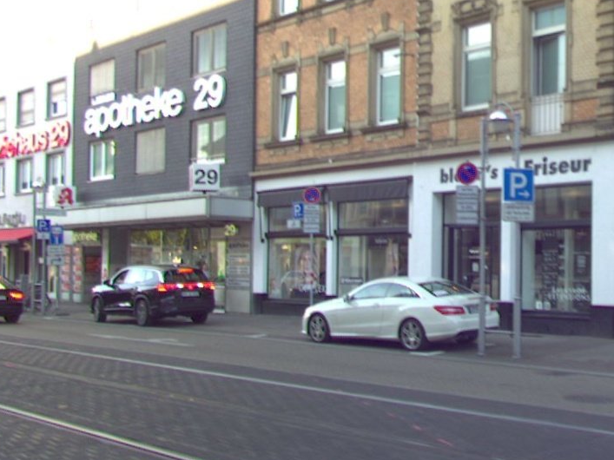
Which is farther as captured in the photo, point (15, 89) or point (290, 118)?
point (15, 89)

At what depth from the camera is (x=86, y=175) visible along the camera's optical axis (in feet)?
124

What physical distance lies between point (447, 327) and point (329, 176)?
10084 millimetres

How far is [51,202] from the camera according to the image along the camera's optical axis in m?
37.3

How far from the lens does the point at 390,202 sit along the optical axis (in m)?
23.6

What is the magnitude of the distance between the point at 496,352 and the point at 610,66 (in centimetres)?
646

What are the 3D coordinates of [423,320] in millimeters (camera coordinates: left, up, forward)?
(-2214, -1679, 16386)

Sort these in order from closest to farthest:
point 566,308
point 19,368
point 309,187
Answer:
point 19,368, point 566,308, point 309,187

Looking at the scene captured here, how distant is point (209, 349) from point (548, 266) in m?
7.69

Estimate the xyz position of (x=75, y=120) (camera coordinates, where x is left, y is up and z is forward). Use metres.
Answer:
(9.35, 4.42, 38.68)

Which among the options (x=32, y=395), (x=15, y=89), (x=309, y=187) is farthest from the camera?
(x=15, y=89)

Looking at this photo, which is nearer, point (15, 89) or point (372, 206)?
point (372, 206)

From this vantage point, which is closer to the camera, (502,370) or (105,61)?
(502,370)

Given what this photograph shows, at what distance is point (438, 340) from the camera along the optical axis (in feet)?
53.1

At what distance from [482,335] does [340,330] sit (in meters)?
3.57

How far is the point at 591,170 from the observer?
58.5 feet

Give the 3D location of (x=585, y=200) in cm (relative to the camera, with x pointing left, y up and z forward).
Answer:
(-645, 68, 1939)

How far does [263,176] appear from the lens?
2763 centimetres

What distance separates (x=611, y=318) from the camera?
17205 millimetres

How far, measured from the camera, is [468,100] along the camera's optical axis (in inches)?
832

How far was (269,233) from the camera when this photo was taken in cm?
2810

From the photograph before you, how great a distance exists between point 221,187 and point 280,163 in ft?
9.71

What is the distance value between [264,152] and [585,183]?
1227cm
